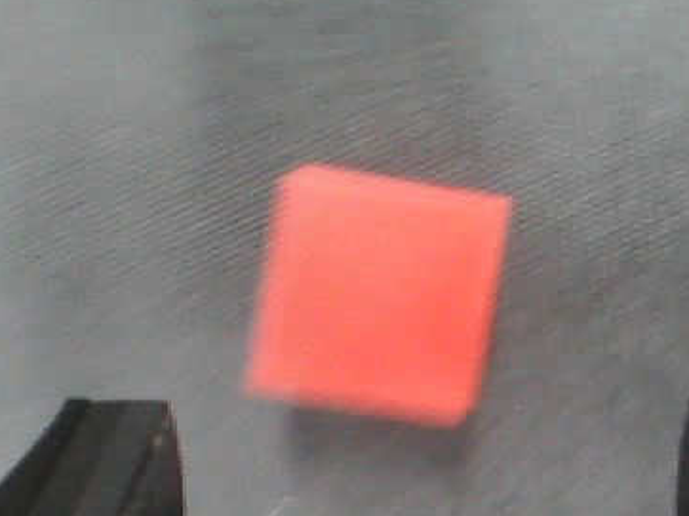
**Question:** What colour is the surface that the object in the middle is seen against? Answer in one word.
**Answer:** Grey

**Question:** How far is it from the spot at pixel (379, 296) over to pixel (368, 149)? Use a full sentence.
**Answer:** The distance separating the spot at pixel (379, 296) and pixel (368, 149) is roughly 1.6 inches.

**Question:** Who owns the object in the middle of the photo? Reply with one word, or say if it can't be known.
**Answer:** Unknown

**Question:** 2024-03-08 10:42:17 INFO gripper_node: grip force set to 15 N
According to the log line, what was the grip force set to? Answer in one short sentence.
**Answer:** The grip force was set to 15 N.

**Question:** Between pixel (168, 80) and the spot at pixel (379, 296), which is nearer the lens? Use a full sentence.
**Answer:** Checking the spot at pixel (379, 296) against pixel (168, 80), the one with less depth is the spot at pixel (379, 296).

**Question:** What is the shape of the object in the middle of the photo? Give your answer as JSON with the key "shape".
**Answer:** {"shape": "cube"}

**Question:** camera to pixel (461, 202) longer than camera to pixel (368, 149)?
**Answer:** no

